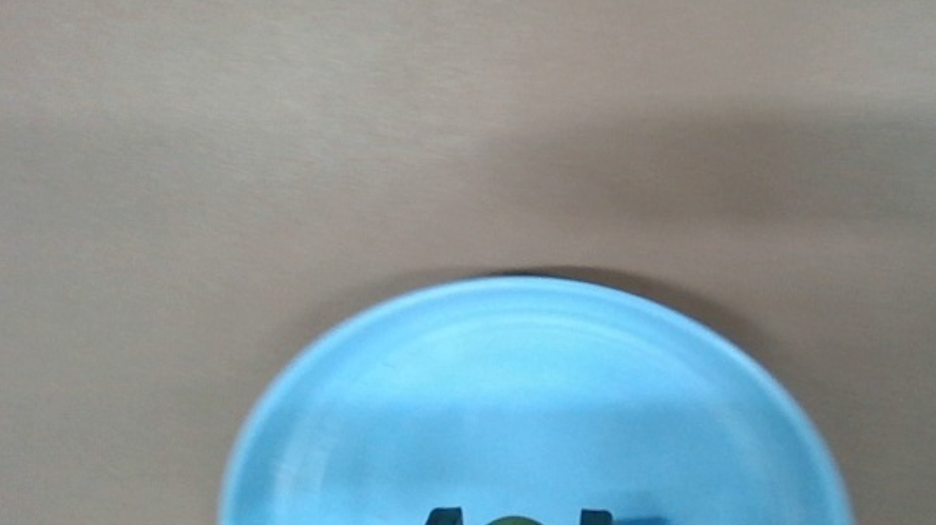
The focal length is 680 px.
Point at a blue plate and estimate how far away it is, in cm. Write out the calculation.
Pixel: (542, 398)
Opposite edges: (240, 439), (835, 470)
Apparent span = sqrt((835 - 240)**2 + (470 - 439)**2) = 596 px
Real span ~ 17.8 cm
Depth = focal length * real span / apparent span = 680 * 17.8 / 596 = 20.3 cm
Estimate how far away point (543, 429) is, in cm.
22.2
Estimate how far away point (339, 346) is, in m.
0.20
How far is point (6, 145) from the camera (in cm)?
21.1
